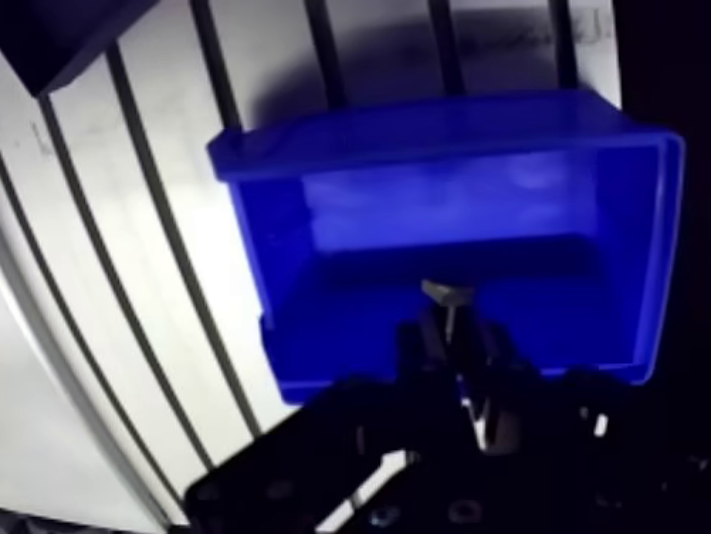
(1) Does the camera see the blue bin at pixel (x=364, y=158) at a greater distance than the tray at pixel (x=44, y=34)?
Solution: No.
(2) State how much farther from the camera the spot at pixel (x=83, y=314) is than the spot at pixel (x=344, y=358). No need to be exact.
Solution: 81mm.
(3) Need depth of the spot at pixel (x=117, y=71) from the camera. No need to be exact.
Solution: 234mm.
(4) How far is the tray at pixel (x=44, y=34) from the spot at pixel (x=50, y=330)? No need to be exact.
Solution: 195mm.
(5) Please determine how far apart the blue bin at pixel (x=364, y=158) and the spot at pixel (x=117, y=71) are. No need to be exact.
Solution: 148mm.
